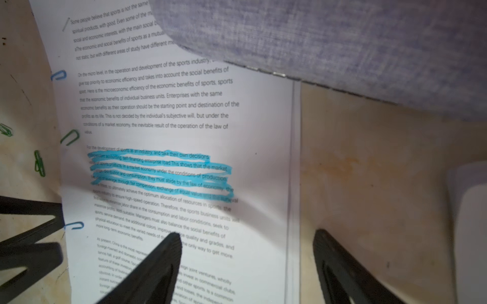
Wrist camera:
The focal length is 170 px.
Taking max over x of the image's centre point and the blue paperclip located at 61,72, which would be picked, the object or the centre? The centre.
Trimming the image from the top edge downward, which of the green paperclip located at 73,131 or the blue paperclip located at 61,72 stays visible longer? The green paperclip.
